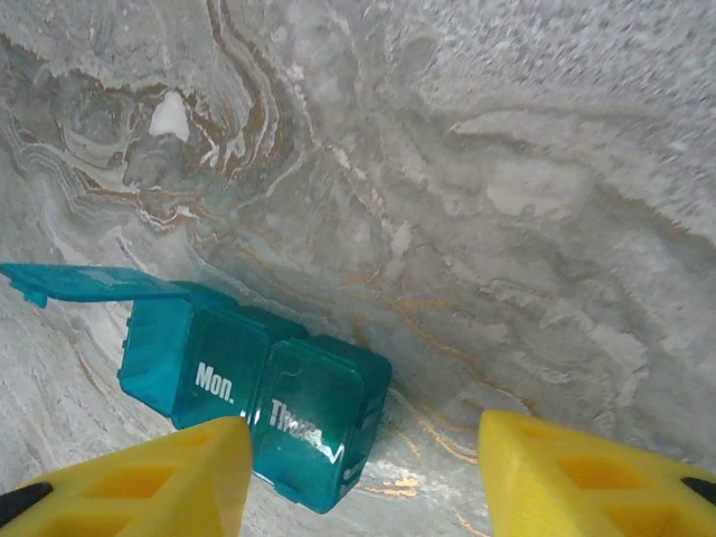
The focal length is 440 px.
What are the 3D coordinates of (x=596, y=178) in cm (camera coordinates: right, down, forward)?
(5.7, -2.2, 10.3)

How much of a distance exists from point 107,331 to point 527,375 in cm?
16.2

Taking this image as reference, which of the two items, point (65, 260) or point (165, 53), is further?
point (65, 260)

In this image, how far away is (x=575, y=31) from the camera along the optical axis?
106 mm

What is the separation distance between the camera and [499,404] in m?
0.113

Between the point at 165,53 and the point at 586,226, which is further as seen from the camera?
the point at 165,53

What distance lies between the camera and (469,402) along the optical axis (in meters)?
0.116

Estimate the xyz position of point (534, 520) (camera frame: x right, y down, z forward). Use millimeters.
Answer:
(27, 38, 66)

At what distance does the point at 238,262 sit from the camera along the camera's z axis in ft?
0.492

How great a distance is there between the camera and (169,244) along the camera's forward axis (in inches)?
6.48

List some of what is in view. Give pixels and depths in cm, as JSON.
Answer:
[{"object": "teal containers", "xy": [269, 387], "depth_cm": 11.7}]

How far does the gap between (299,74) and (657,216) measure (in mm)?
109

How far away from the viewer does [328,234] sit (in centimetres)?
13.5

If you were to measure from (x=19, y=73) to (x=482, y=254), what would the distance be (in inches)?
9.28

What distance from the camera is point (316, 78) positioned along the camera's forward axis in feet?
0.450

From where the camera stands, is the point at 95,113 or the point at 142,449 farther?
the point at 95,113

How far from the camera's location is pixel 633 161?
0.329 feet

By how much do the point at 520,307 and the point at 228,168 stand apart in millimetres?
106
